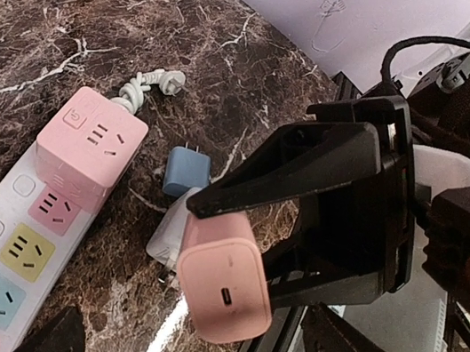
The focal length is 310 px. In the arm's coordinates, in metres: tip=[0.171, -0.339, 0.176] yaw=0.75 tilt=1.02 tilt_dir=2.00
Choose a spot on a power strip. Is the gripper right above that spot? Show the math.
Power strip: at (3, 277)
Spot straight below the gripper: (194, 324)
Gap right in the image ~ -0.084 m
Gap up in the image ~ 0.020 m
Image right, in the arm's axes = (cos(yaw), sin(yaw)) = (cos(0.75), sin(0.75)) = (0.732, 0.682)
Image up, in the arm's axes = (-sin(yaw), cos(yaw)) = (-0.682, 0.732)
Move = gap right * image right + gap up * image up = -0.084 * (0.732, 0.682) + 0.020 * (-0.682, 0.732) = (-0.075, -0.043) m
Goal = tip + move = (0.171, -0.339) + (-0.075, -0.043) = (0.096, -0.382) m
Length of the move = sqrt((-0.075)**2 + (-0.043)**2) = 0.086 m
Lined up (within 0.02 m)? 0.086 >= 0.02, so no
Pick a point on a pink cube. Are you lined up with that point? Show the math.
Pink cube: at (91, 148)
Spot straight below the gripper: (194, 324)
Gap right in the image ~ -0.035 m
Gap up in the image ~ 0.103 m
Image right, in the arm's axes = (cos(yaw), sin(yaw)) = (cos(0.75), sin(0.75)) = (0.732, 0.682)
Image up, in the arm's axes = (-sin(yaw), cos(yaw)) = (-0.682, 0.732)
Move = gap right * image right + gap up * image up = -0.035 * (0.732, 0.682) + 0.103 * (-0.682, 0.732) = (-0.096, 0.052) m
Goal = tip + move = (0.171, -0.339) + (-0.096, 0.052) = (0.075, -0.287) m
Length of the move = sqrt((-0.096)**2 + 0.052**2) = 0.109 m
Lined up (within 0.02 m)? 0.109 >= 0.02, so no
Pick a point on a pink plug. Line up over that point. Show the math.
Pink plug: at (226, 286)
Spot straight below the gripper: (194, 324)
Gap right in the image ~ 0.006 m
Gap up in the image ~ 0.012 m
Image right, in the arm's axes = (cos(yaw), sin(yaw)) = (cos(0.75), sin(0.75)) = (0.732, 0.682)
Image up, in the arm's axes = (-sin(yaw), cos(yaw)) = (-0.682, 0.732)
Move = gap right * image right + gap up * image up = 0.006 * (0.732, 0.682) + 0.012 * (-0.682, 0.732) = (-0.004, 0.013) m
Goal = tip + move = (0.171, -0.339) + (-0.004, 0.013) = (0.167, -0.326) m
Length of the move = sqrt((-0.004)**2 + 0.013**2) = 0.014 m
Lined up to begin with (within 0.02 m)? 0.014 < 0.02, so yes
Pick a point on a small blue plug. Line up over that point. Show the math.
Small blue plug: at (186, 172)
Spot straight below the gripper: (194, 324)
Gap right in the image ~ 0.059 m (as if seen from straight overhead; perspective puts the point's pixel left of the landing spot)
Gap up in the image ~ 0.137 m
Image right, in the arm's axes = (cos(yaw), sin(yaw)) = (cos(0.75), sin(0.75)) = (0.732, 0.682)
Image up, in the arm's axes = (-sin(yaw), cos(yaw)) = (-0.682, 0.732)
Move = gap right * image right + gap up * image up = 0.059 * (0.732, 0.682) + 0.137 * (-0.682, 0.732) = (-0.050, 0.141) m
Goal = tip + move = (0.171, -0.339) + (-0.050, 0.141) = (0.121, -0.198) m
Length of the move = sqrt((-0.050)**2 + 0.141**2) = 0.150 m
Lined up to begin with (within 0.02 m)? 0.150 >= 0.02, so no
